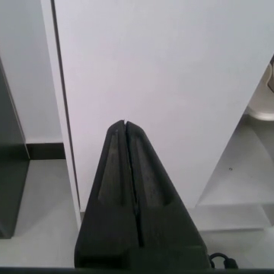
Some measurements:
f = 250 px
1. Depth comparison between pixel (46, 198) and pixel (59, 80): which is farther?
pixel (46, 198)
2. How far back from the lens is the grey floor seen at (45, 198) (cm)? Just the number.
67.5
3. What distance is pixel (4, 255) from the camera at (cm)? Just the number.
56.1
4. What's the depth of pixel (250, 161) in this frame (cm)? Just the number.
66.8
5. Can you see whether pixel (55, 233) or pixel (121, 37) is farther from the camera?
pixel (55, 233)
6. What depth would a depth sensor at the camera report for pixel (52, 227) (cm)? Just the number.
62.5
